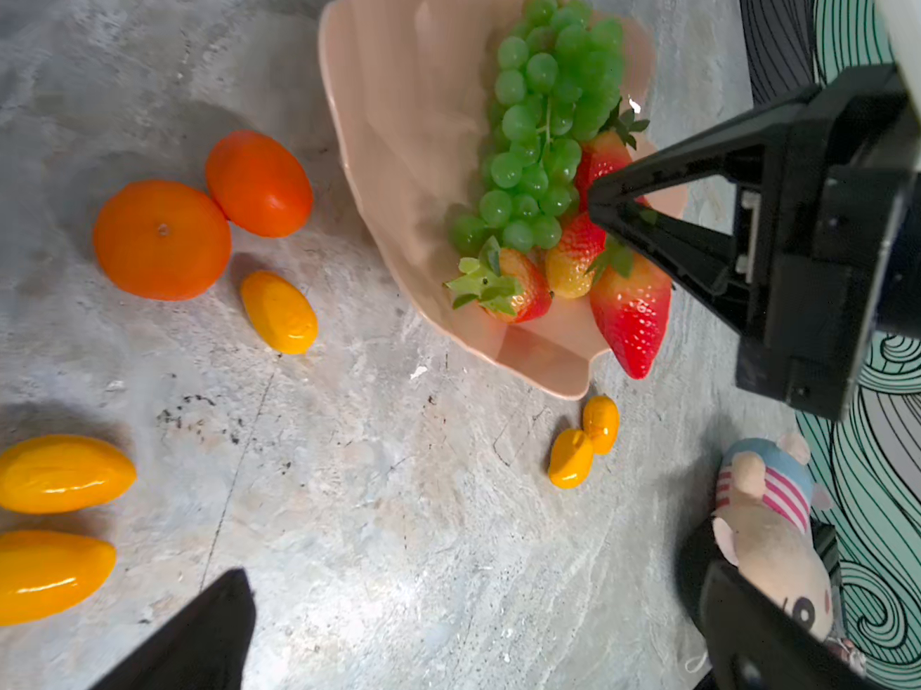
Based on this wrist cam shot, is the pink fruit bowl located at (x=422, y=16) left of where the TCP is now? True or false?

True.

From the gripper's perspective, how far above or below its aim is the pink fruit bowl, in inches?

Move 4.3 in up.

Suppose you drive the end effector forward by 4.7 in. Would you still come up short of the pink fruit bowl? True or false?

True.

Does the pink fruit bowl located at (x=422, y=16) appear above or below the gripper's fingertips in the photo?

In the photo, the pink fruit bowl located at (x=422, y=16) is above the gripper's fingertips.

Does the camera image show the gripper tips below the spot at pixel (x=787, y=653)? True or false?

False.

